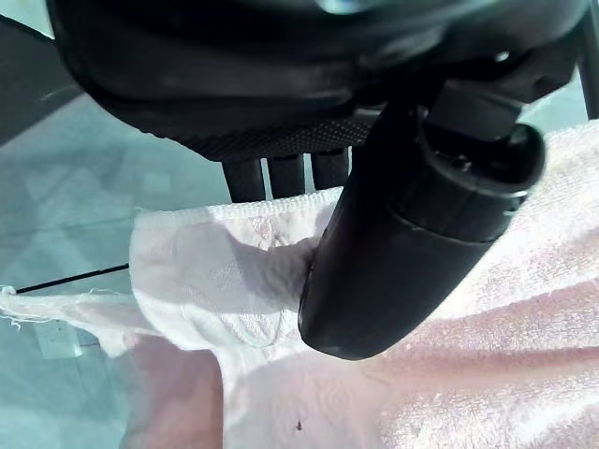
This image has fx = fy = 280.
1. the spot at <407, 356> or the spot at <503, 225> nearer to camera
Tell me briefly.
The spot at <503, 225>, it seems.
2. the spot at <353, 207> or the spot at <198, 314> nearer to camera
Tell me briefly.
The spot at <353, 207>, it seems.
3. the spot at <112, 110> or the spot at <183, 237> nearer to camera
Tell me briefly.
The spot at <112, 110>, it seems.
